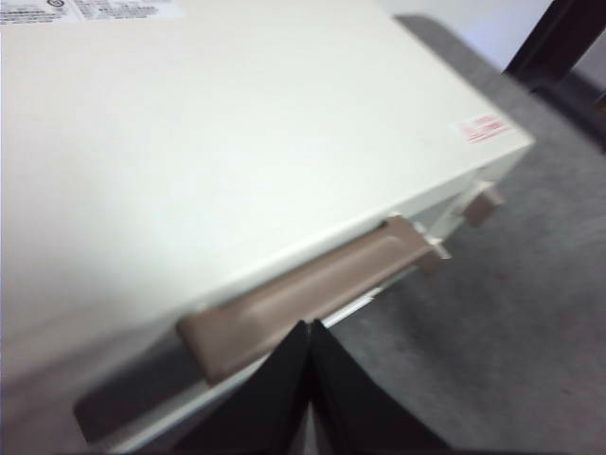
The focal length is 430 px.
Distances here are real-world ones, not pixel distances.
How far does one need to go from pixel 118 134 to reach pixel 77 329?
96mm

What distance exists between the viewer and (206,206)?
189 mm

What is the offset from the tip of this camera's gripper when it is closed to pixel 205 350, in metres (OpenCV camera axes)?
(-0.041, 0.017, 0.041)

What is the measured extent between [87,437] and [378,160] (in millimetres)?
207

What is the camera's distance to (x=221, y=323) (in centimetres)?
17.3

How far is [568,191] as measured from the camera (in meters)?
0.694

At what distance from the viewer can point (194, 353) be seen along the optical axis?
16.5 centimetres

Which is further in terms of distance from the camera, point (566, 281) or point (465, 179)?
point (566, 281)

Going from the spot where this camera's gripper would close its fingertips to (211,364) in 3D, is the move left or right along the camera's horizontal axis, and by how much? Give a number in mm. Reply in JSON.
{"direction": "left", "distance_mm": 38}

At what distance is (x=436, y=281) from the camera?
485mm

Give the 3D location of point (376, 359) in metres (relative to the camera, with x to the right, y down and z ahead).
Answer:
(0.062, 0.123, 0.402)

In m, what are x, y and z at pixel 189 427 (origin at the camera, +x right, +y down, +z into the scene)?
(-0.089, 0.148, 0.320)

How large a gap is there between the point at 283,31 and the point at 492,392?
373 millimetres

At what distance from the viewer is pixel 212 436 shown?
2.79 inches

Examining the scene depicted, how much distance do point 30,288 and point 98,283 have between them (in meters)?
0.020

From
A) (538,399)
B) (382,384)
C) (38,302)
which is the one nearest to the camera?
(38,302)

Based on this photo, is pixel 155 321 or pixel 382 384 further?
pixel 382 384

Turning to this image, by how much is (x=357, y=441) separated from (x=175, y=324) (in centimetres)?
12.2

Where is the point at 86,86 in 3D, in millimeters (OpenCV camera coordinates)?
(-110, -70, 213)

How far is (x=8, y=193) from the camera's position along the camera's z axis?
0.541 ft

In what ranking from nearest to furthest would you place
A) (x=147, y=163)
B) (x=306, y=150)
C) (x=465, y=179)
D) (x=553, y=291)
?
(x=147, y=163), (x=306, y=150), (x=465, y=179), (x=553, y=291)

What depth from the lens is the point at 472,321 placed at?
46.6 centimetres

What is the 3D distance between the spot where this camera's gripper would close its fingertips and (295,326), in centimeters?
1.0

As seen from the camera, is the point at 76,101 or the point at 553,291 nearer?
the point at 76,101

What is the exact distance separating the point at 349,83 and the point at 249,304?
0.562ft

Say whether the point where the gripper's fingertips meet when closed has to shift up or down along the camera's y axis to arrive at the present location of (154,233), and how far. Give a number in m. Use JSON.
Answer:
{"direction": "up", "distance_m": 0.027}

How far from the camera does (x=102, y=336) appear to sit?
147mm
